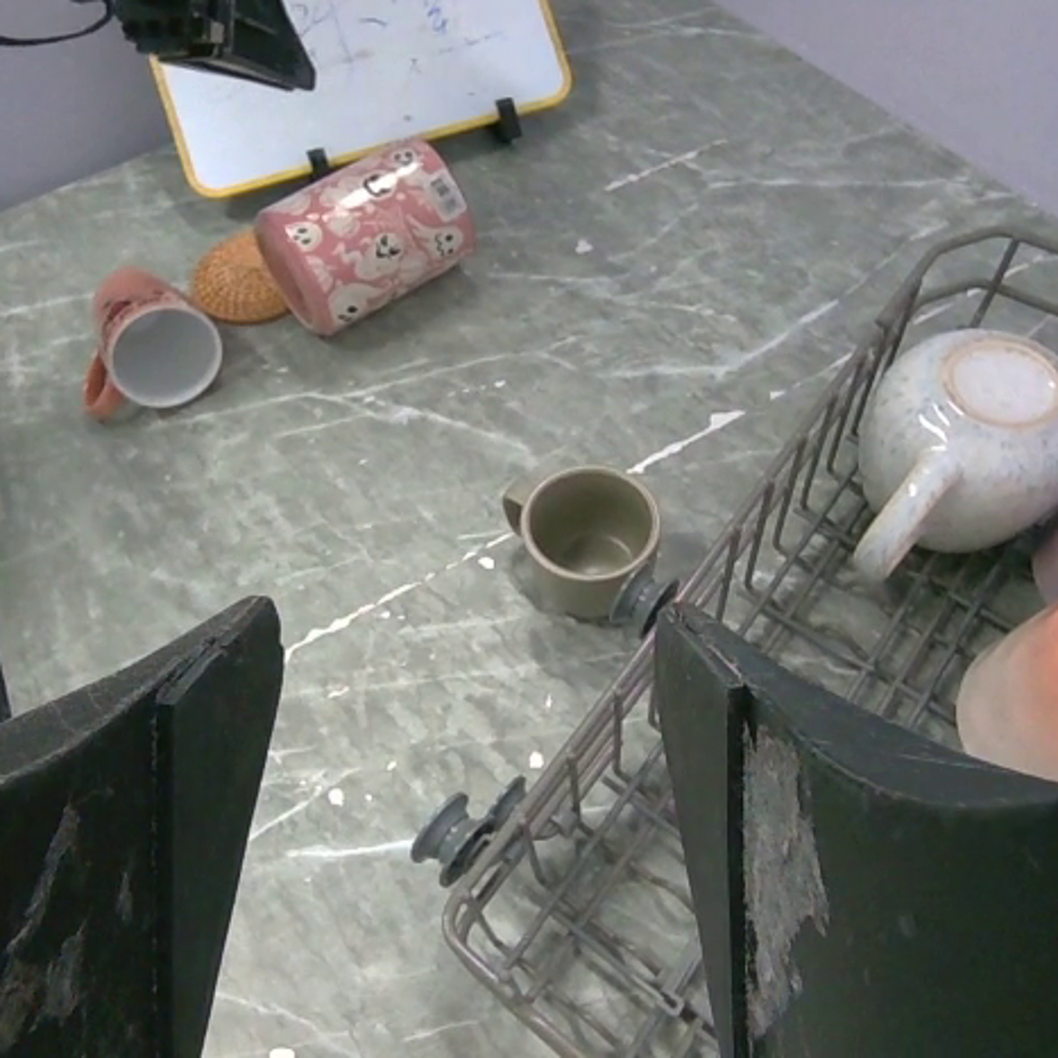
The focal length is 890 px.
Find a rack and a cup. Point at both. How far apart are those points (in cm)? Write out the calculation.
Rack: pixel (567, 916), depth ≈ 37.4 cm
Cup: pixel (975, 440), depth ≈ 37.8 cm
Offset across the image ≈ 26.6 cm
Depth offset = 37.8 - 37.4 = 0.4 cm
Straight-line distance = √(offset across the image² + depth offset²) = √(26.6² + 0.4²) = 26.6 cm
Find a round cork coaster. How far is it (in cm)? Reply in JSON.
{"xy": [236, 288], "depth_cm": 62.1}
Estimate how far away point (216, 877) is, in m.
0.12
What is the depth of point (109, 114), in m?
0.74
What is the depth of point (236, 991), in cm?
37.2
